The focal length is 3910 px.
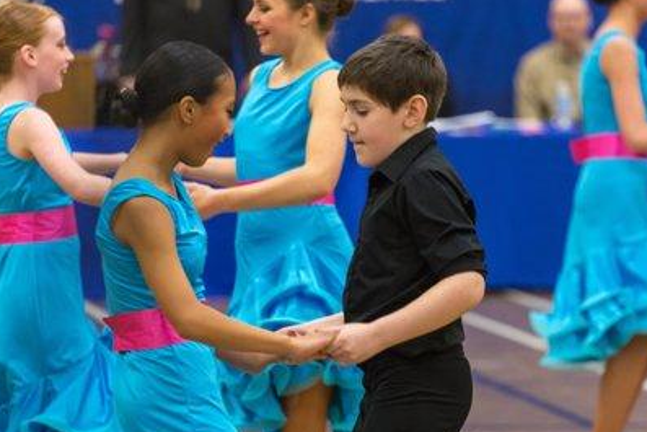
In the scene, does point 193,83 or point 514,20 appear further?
point 514,20

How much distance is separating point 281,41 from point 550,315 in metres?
4.10

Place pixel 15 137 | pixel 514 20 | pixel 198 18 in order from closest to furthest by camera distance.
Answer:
pixel 15 137, pixel 198 18, pixel 514 20

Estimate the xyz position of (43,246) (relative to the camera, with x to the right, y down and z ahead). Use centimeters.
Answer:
(-71, 8, 997)

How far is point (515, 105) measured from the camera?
2455 cm

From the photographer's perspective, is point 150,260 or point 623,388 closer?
point 150,260

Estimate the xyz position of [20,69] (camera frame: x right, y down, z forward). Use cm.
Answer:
(-77, -37, 990)

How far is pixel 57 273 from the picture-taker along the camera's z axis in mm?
10016

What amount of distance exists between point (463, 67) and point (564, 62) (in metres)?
1.52

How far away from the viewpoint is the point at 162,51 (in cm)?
824

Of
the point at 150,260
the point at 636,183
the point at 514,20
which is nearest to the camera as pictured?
the point at 150,260

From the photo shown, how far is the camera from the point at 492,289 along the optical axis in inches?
913

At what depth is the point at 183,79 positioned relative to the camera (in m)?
8.12

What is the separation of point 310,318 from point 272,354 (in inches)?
90.8

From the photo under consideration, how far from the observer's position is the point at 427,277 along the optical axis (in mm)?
8038

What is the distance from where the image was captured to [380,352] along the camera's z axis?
8115mm

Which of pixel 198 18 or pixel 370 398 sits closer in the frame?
pixel 370 398

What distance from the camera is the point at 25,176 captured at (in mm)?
9878

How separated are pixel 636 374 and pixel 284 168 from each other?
3543mm

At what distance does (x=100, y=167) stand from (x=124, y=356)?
6.01ft

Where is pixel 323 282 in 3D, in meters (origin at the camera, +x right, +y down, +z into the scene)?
(0.00, 0.18, 10.55)

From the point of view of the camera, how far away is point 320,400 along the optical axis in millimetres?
10434

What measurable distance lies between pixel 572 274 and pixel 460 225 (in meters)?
6.13
